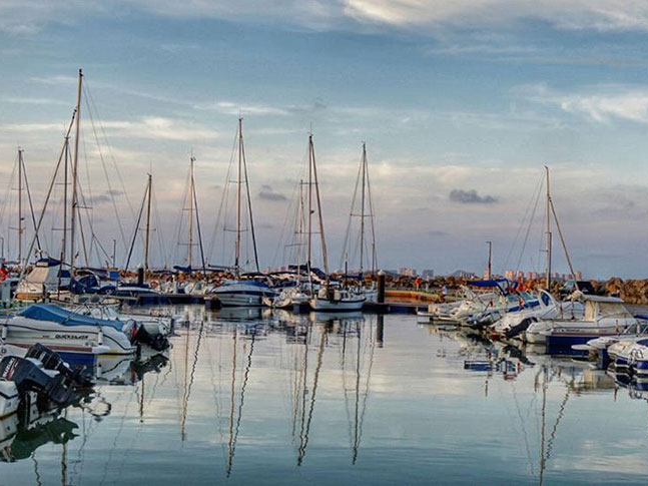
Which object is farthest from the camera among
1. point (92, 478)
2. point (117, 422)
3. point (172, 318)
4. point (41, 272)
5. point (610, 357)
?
point (41, 272)

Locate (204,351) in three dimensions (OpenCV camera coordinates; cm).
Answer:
(-462, 419, 3428)

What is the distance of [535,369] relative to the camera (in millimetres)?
30880

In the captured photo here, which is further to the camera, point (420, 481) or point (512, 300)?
point (512, 300)

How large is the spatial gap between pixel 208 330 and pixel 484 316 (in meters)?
15.8

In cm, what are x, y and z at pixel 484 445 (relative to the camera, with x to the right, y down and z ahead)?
(314, 396, 1728)

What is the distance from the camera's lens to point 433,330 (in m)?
50.7

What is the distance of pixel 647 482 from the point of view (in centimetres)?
1454

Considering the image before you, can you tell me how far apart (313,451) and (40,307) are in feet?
50.3

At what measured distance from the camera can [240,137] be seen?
7504 cm

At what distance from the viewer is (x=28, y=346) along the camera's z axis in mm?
27177

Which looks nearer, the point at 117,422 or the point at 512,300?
the point at 117,422

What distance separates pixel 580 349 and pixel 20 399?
22960 mm

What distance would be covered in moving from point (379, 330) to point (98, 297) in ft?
49.9

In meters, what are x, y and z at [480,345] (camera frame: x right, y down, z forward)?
(7.31, 4.78, 41.33)

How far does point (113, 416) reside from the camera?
1951 cm

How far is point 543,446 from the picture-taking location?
17.3 metres

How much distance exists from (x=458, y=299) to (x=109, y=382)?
5056 cm

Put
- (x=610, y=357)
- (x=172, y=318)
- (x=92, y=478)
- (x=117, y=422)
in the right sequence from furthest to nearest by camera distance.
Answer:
(x=172, y=318) > (x=610, y=357) > (x=117, y=422) > (x=92, y=478)

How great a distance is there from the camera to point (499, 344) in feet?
138

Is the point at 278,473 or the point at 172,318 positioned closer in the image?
the point at 278,473

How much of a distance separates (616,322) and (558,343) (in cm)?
266

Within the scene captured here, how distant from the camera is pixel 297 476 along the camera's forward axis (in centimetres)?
1446
